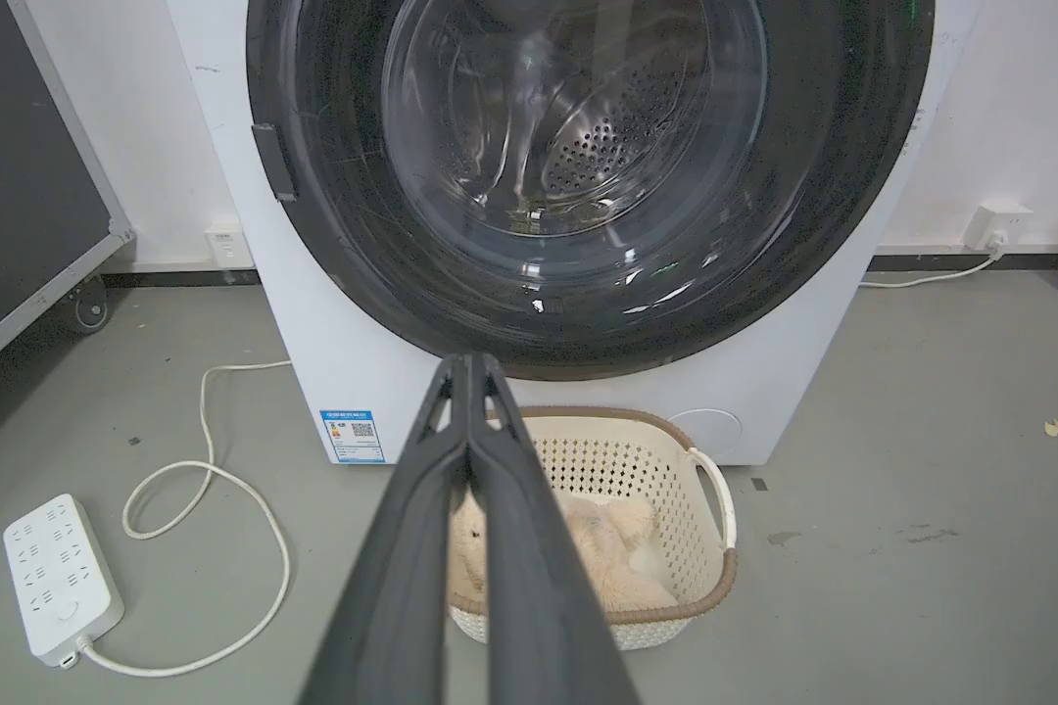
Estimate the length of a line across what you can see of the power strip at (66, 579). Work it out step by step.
Actual span ≈ 10.9 cm
Endpoints: (18, 600), (105, 564)
Span in the image = √((105 - 18)² + (600 - 564)²) = 94 px
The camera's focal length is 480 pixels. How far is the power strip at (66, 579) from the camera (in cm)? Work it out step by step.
Distance = focal length × actual span / span in the image = 480 × 10.9 / 94 = 55.7 cm
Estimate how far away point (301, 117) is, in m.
0.372
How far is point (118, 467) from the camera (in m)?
0.760
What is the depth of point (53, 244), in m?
0.913
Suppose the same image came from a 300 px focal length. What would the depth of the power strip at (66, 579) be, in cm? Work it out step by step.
Distance = focal length × actual span / span in the image = 300 × 10.9 / 94 = 34.8 cm
